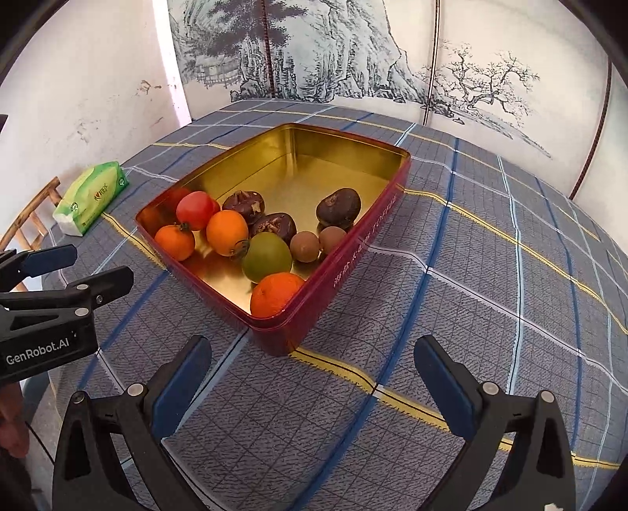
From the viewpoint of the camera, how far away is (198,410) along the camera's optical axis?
12.1 cm

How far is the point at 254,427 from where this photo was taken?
0.115 m

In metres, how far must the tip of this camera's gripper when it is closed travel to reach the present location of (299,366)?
0.029

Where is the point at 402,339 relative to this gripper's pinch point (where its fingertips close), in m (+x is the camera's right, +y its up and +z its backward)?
(0.060, -0.013, -0.022)

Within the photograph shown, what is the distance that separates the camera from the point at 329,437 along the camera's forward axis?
0.109 m

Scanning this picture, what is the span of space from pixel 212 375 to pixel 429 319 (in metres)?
0.157

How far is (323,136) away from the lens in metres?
0.276

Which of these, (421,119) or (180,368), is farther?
(421,119)

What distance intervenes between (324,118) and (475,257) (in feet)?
1.353

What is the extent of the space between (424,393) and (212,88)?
1075 millimetres

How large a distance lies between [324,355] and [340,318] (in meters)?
0.030

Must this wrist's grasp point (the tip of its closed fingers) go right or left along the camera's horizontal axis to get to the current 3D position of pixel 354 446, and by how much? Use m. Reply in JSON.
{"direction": "right", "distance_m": 0.023}

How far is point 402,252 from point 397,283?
0.104 ft

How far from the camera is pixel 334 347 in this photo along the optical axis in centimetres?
14.5

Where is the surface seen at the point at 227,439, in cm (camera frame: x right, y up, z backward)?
(-5.0, -10.1, -10.9)

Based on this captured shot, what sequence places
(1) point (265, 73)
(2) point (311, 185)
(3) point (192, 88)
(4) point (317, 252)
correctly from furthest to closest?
(3) point (192, 88)
(1) point (265, 73)
(2) point (311, 185)
(4) point (317, 252)

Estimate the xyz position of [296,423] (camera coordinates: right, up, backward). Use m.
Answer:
(-0.009, -0.087, -0.113)

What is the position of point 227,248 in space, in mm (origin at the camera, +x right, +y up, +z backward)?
(-68, 14, -183)

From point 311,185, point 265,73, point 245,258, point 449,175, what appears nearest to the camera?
point 245,258

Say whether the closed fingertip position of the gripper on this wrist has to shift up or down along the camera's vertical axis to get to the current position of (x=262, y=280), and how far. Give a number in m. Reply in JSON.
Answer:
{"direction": "up", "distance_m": 0.028}

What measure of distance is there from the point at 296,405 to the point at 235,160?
0.828 ft

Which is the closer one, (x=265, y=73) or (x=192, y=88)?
(x=265, y=73)

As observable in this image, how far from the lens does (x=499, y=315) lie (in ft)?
0.512

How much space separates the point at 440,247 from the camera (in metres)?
0.204

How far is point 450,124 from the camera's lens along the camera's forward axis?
48.7cm

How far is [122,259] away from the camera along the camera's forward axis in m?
0.206

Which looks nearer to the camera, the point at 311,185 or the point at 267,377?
the point at 267,377
